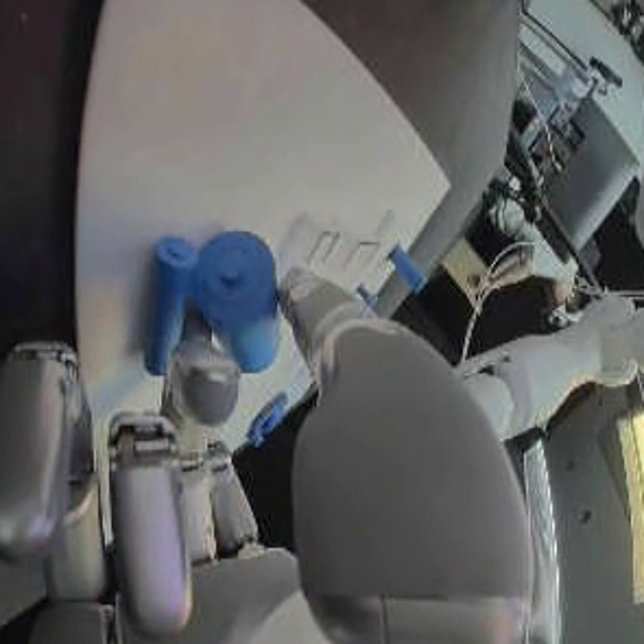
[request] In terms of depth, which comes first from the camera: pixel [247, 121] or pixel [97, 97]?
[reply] pixel [97, 97]
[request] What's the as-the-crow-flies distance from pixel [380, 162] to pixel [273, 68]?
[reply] 11.1 cm
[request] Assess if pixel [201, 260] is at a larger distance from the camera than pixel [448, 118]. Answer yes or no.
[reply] no
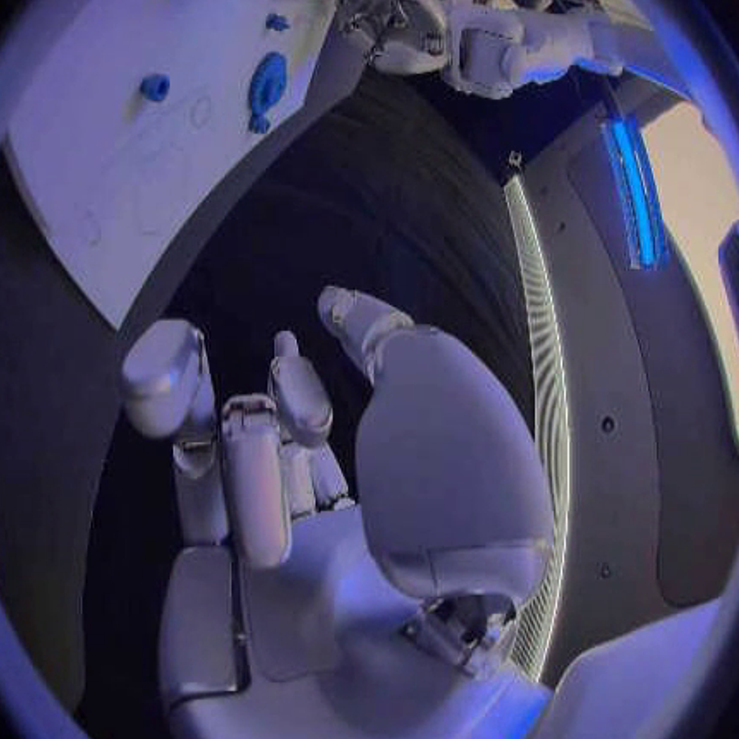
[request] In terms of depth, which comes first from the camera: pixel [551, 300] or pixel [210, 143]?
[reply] pixel [210, 143]
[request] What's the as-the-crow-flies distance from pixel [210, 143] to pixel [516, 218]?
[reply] 285.0 cm
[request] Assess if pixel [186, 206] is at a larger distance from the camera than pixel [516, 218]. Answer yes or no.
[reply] no
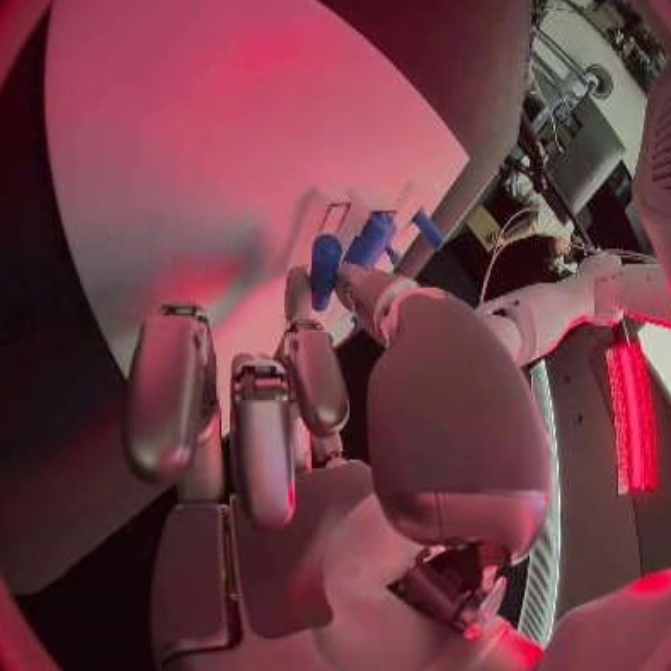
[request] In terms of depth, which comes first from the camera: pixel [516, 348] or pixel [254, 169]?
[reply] pixel [254, 169]
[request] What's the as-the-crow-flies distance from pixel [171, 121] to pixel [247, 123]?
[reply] 2.8 cm
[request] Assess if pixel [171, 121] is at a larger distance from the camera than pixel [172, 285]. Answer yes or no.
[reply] no
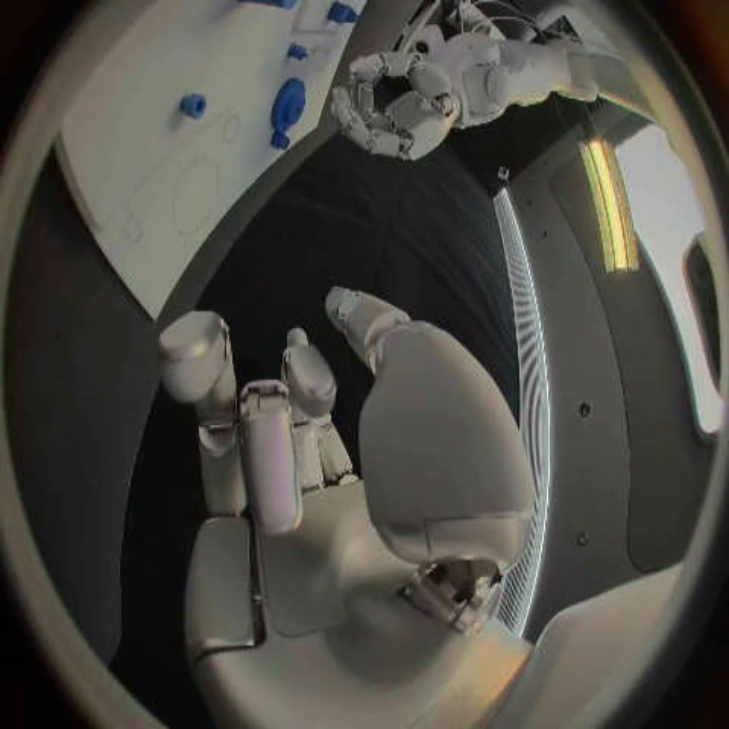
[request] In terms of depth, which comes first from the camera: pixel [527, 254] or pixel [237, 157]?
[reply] pixel [237, 157]
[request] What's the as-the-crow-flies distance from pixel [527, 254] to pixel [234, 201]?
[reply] 246.1 cm
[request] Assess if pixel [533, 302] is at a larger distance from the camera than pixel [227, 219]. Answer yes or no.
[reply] yes
